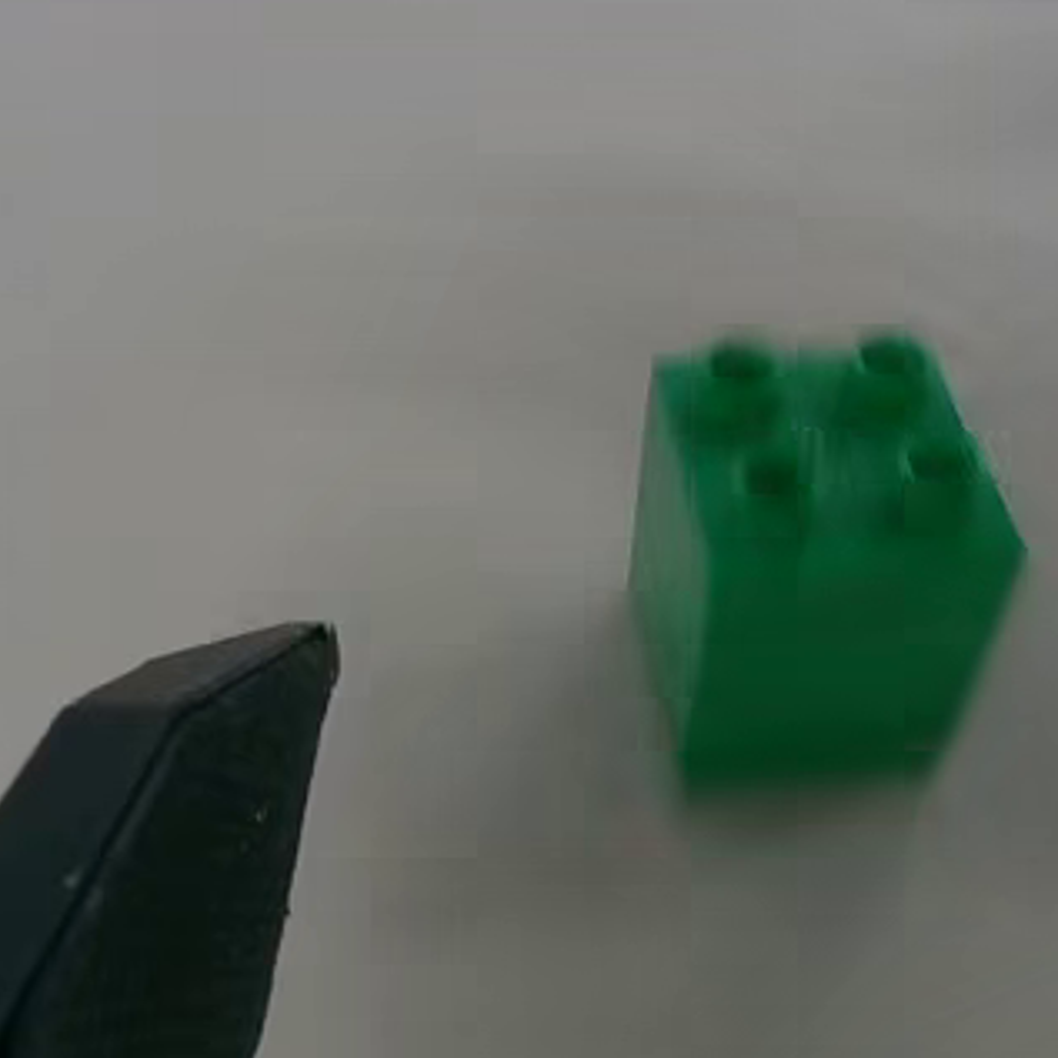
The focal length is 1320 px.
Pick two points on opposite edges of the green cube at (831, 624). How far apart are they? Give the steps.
Actual span ≈ 4.7 cm
Edges: (810, 351), (843, 774)
Span in the image = sqrt((843 - 810)^2 + (774 - 351)^2) = 424 px
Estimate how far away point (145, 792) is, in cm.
6.7
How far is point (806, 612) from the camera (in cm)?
12.9
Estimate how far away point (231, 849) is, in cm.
7.7
